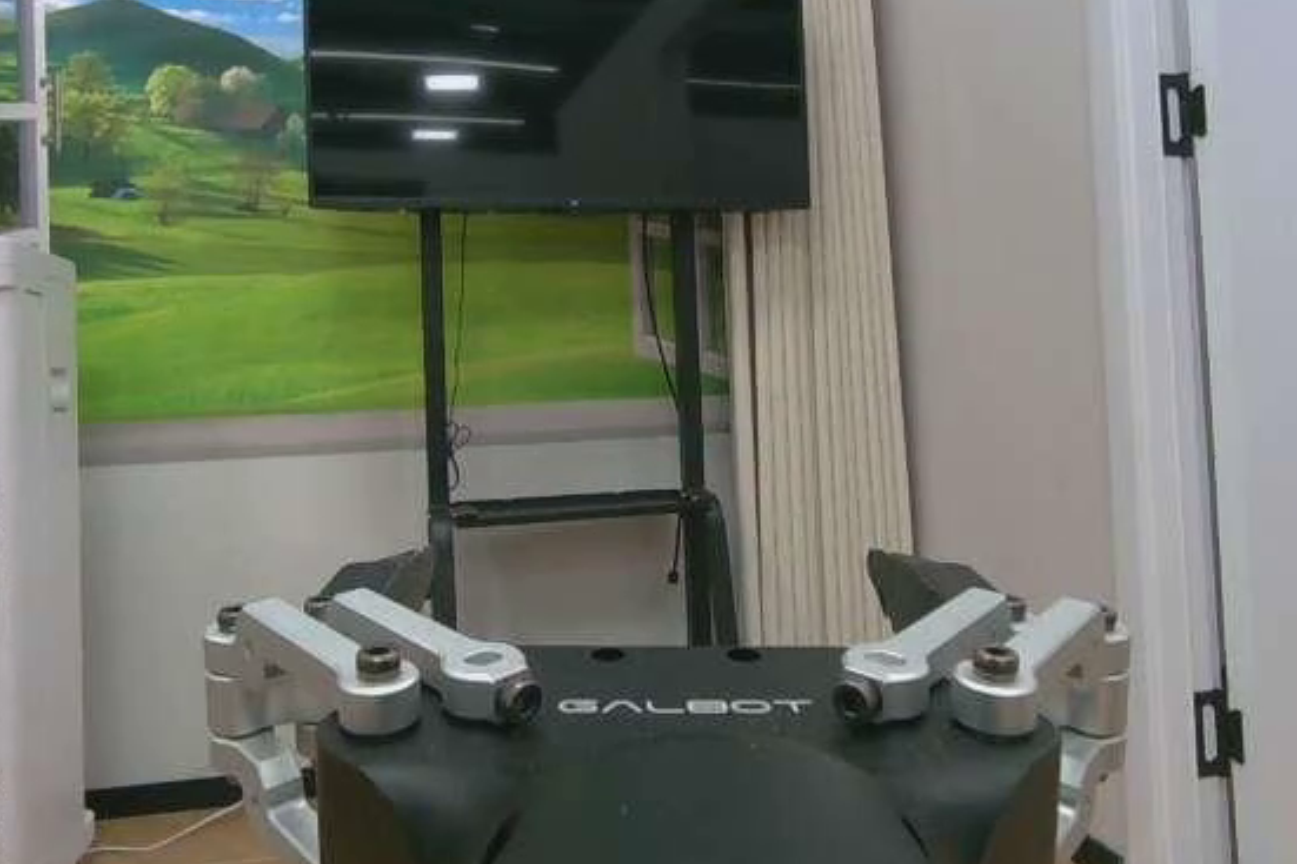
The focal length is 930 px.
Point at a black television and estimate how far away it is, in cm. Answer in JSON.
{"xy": [554, 57], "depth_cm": 172.0}
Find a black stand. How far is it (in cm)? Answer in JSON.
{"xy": [563, 512], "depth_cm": 167.3}
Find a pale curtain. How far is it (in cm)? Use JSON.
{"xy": [810, 255], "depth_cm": 192.4}
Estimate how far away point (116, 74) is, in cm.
181.3
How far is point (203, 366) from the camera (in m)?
1.833
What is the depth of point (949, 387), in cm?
182.2
